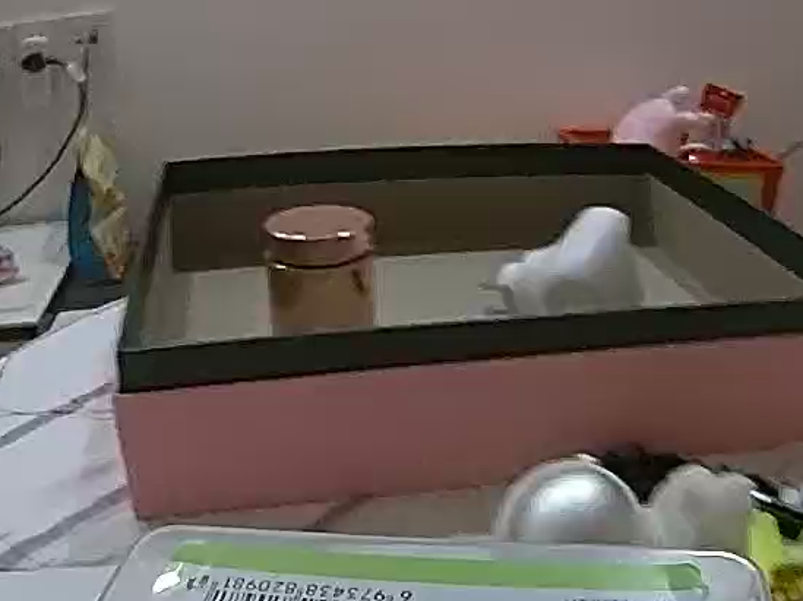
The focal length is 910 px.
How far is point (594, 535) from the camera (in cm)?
22.9
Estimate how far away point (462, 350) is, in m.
0.283
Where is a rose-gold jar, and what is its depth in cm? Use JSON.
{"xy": [319, 271], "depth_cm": 36.2}
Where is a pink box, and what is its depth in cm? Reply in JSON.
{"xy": [492, 423], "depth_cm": 29.6}
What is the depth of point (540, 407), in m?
0.297
